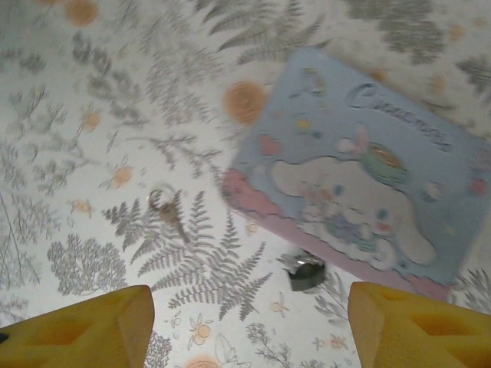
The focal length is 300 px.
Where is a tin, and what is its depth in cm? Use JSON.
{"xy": [360, 176], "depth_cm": 20.5}
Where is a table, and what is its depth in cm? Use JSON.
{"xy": [92, 92], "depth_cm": 27.3}
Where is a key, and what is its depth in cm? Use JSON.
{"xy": [170, 217], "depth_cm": 26.8}
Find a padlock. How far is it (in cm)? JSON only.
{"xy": [305, 270], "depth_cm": 26.1}
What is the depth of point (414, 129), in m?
0.210
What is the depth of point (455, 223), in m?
0.207
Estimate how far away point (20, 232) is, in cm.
25.8
